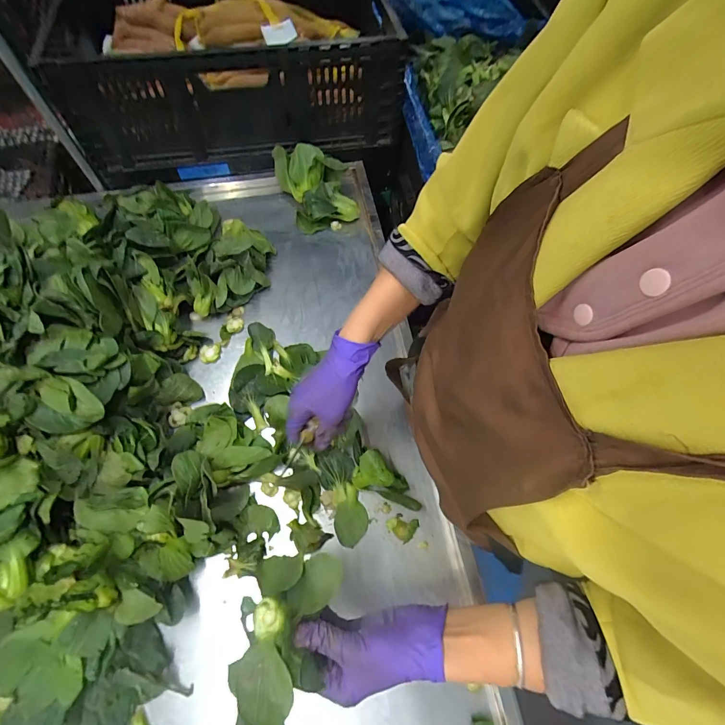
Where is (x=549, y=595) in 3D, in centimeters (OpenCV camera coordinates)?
(17.2, 21.5, 34.2)

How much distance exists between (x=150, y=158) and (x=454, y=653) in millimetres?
899

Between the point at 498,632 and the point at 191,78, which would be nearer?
the point at 498,632

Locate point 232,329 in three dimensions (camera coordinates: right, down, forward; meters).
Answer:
(-0.224, -0.057, 0.638)

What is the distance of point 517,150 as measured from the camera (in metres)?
0.247

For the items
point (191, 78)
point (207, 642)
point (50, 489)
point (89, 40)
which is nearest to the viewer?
point (50, 489)

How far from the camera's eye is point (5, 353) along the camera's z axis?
1.409ft

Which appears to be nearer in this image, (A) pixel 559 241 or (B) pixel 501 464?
(A) pixel 559 241

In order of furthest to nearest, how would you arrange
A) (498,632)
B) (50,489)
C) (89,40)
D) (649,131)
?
(89,40), (50,489), (498,632), (649,131)

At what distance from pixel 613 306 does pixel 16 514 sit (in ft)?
1.877

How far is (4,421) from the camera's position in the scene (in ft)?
1.360

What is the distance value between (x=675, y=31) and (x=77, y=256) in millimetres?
646

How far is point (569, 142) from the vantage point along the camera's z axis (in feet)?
0.707

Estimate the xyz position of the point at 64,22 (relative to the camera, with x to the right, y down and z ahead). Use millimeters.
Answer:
(-512, -583, 637)

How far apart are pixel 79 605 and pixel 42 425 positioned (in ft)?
0.670

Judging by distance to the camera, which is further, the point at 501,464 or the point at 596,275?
the point at 501,464

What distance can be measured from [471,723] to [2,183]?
1.865 m

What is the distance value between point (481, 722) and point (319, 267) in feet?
2.253

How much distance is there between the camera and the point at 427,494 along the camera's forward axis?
52.9cm

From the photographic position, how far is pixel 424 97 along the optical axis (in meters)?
0.829

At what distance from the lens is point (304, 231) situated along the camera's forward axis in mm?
734

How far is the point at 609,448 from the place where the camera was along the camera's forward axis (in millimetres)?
180

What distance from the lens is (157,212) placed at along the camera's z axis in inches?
25.80
